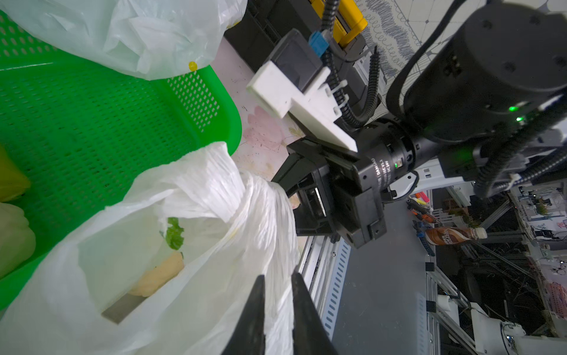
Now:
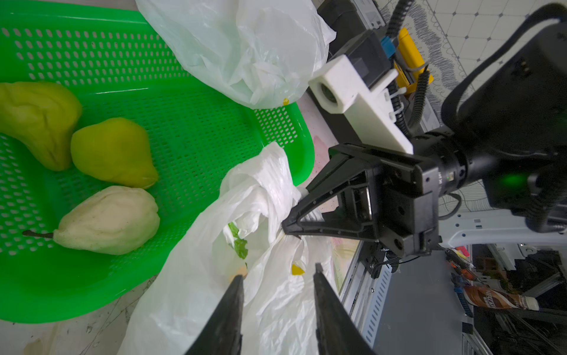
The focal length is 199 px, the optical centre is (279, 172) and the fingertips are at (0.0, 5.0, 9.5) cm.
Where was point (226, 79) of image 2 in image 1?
[100, 44]
